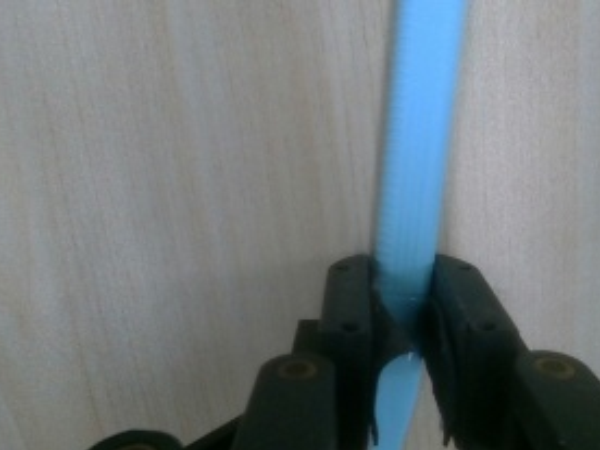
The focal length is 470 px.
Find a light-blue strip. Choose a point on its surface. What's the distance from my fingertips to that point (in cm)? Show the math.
Where the fingertips would meet: at (393, 288), depth ≈ 11.2 cm
Light-blue strip: at (418, 142), depth ≈ 8.6 cm
Ahead = object depth − fingertip depth = 8.6 − 11.2 = -2.6 cm
Right of the fingertips ≈ 0.3 cm
Down from the fingertips ≈ -2.8 cm
Total distance = √(ahead² + right² + down²) = √((-2.6)² + 0.3² + (-2.8)²) = 3.8 cm
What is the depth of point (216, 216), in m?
0.107
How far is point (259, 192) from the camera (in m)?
0.105
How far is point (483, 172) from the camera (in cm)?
10.5
